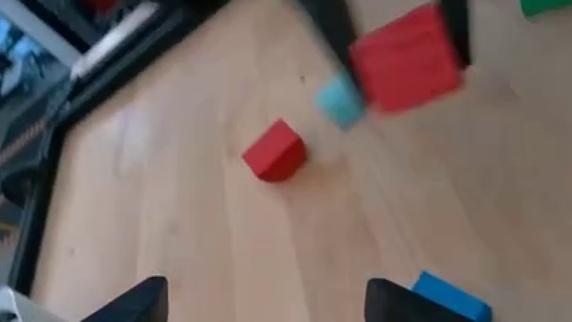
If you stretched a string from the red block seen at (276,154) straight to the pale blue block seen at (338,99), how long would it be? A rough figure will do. 5 cm
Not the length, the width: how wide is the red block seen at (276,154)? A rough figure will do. 4 cm
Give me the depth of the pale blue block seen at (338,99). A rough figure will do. 29 cm
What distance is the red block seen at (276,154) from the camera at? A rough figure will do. 30 cm
